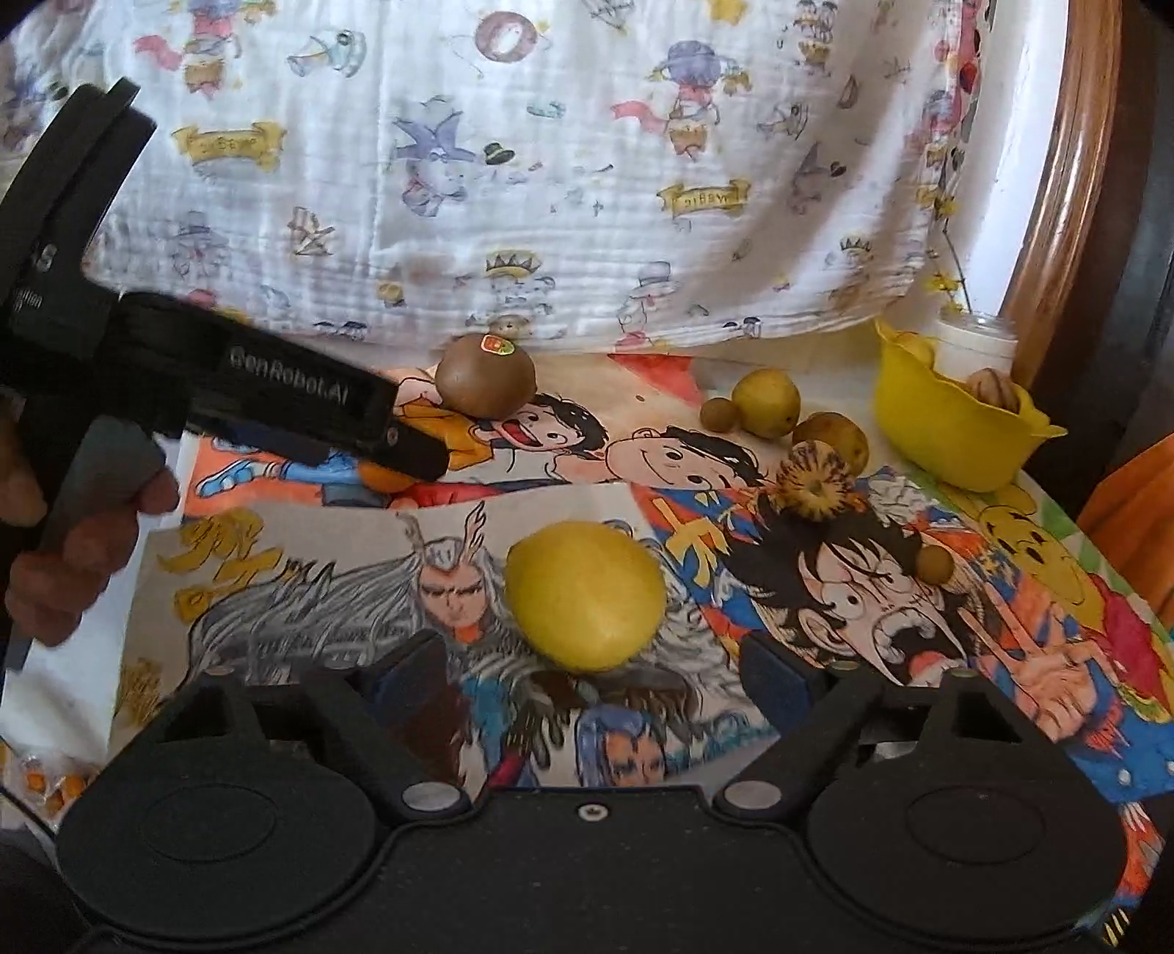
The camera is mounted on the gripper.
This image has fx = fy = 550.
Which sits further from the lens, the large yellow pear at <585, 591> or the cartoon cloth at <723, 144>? When the cartoon cloth at <723, 144> and the large yellow pear at <585, 591> are compared by camera distance, the farther is the cartoon cloth.
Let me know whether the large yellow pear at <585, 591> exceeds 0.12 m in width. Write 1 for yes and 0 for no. 0
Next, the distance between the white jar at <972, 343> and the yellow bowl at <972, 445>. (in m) The direct distance between the white jar at <972, 343> and the yellow bowl at <972, 445> works out to 0.090 m.
